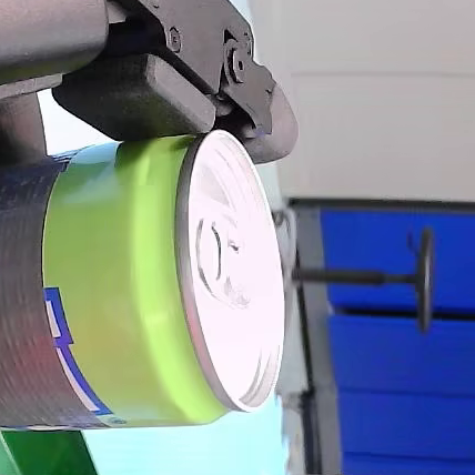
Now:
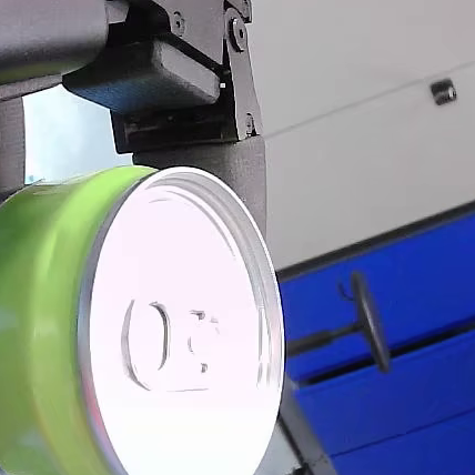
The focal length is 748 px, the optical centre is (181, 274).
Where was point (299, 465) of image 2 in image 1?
[307, 387]
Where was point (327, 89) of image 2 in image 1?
[459, 51]
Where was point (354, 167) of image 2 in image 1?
[459, 130]
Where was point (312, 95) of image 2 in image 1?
[443, 51]
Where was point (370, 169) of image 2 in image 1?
[472, 138]
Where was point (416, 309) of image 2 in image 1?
[469, 282]
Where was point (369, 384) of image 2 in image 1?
[400, 335]
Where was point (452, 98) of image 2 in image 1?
out of view
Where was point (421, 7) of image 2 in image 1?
out of view
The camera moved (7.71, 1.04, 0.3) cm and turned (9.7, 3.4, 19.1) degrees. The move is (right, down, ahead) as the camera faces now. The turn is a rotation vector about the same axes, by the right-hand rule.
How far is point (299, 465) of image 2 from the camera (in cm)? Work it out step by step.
Same point in image 1: (307, 387)
Lens distortion: too large to triangulate
Estimated depth ≈ 304.3 cm
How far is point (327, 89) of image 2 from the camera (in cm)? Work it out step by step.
Same point in image 1: (459, 51)
Lens distortion: too large to triangulate
Estimated depth ≈ 231.5 cm
